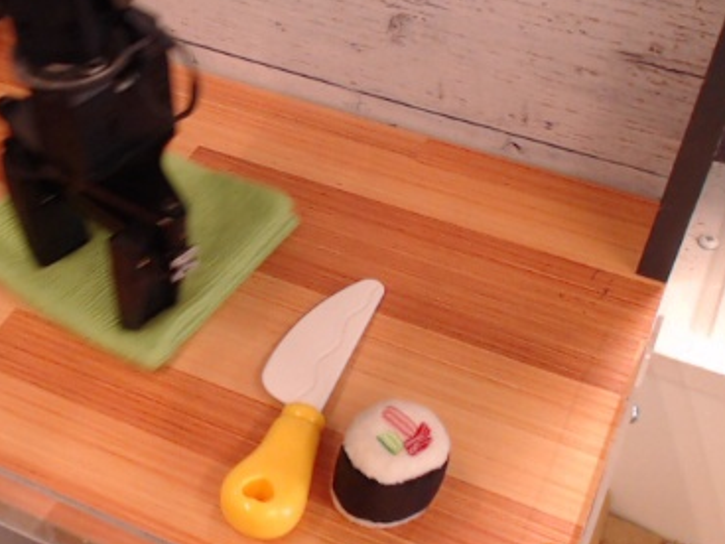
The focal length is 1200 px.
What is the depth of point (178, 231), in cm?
42.0
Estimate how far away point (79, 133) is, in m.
0.41
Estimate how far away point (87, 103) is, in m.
0.41
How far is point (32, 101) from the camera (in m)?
0.42
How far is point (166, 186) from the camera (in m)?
0.42
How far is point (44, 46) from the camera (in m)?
0.40
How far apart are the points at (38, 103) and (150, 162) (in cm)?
4.5
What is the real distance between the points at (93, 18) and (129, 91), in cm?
3.7
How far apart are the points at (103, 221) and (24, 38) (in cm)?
8.1
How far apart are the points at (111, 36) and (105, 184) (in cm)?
5.2
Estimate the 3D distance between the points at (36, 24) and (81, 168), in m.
0.06
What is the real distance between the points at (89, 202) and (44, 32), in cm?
7.7
